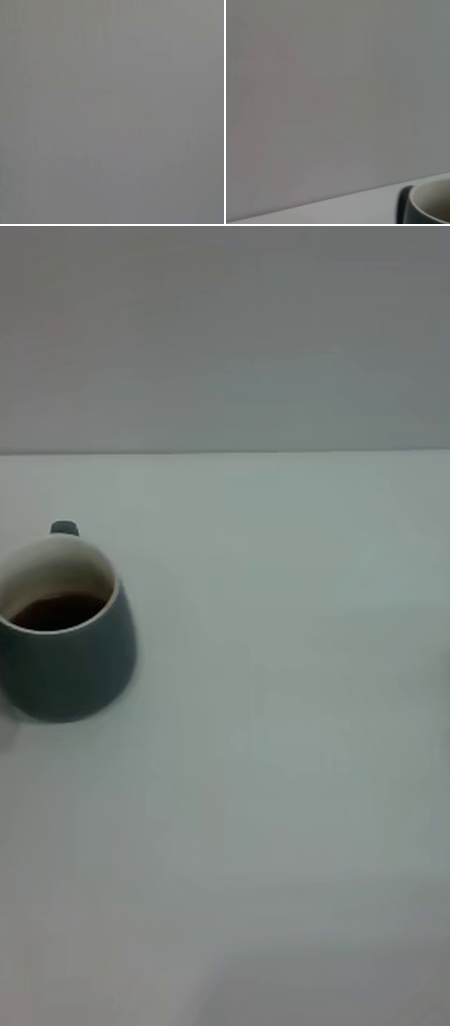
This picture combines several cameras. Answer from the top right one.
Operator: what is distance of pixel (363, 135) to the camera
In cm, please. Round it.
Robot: ~41 cm
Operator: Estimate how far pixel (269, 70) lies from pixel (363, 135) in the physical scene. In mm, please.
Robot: ~158 mm
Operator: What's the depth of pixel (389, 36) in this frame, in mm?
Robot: ~387 mm
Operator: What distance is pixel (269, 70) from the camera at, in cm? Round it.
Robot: ~34 cm
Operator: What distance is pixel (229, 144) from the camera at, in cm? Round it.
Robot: ~35 cm
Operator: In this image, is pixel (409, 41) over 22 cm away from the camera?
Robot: yes
